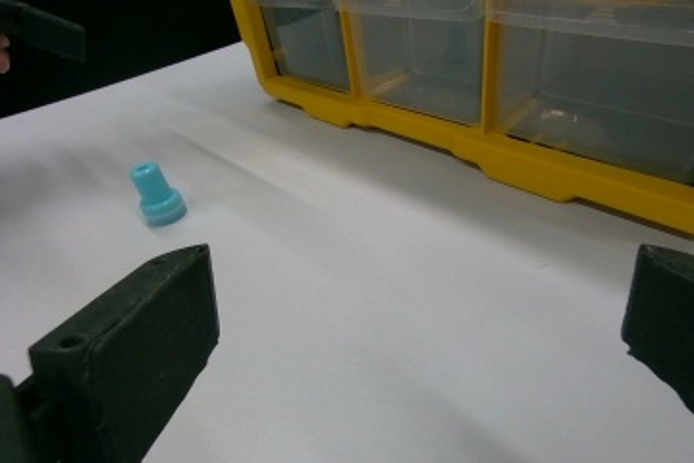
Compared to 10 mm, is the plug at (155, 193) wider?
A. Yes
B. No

A

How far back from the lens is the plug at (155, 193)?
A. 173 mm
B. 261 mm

B

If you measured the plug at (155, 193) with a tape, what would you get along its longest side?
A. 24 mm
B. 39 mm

B

